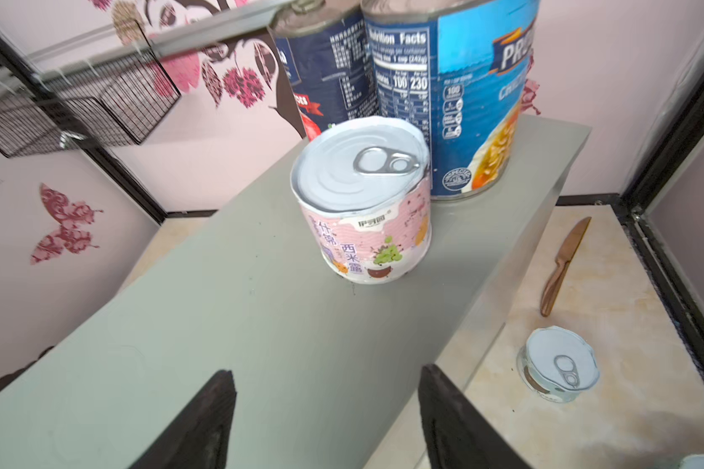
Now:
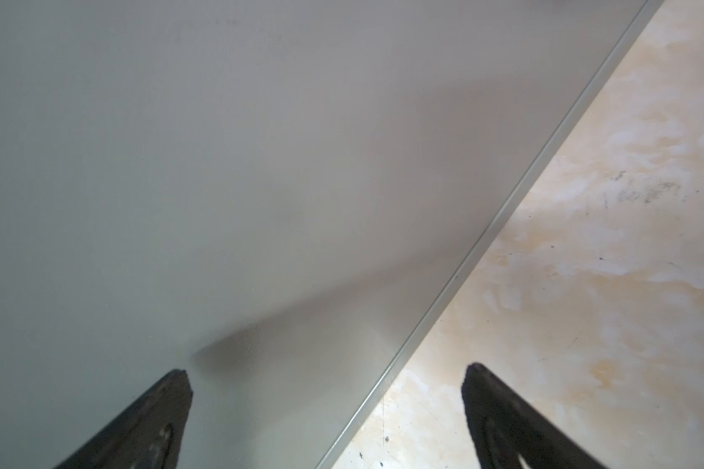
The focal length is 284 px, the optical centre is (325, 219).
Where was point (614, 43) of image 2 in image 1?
[474, 370]
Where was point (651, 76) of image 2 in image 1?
[488, 389]
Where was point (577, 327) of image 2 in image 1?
out of view
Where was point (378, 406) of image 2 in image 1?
out of view
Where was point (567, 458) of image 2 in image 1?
on the gripper
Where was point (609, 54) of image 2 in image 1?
[472, 374]
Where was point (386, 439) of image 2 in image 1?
out of view
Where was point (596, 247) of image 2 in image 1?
out of view
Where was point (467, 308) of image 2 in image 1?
out of view
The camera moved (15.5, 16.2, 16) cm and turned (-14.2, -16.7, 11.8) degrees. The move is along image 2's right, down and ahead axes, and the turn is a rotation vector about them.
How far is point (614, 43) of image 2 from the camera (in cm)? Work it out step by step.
Same point in image 1: (474, 370)
Lens distortion: small, but non-square pixels can throw off triangulation
Depth by eye ~ 19.5 cm
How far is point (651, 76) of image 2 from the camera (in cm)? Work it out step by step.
Same point in image 1: (488, 389)
Lens distortion: small, but non-square pixels can throw off triangulation
Depth by eye ~ 19.5 cm
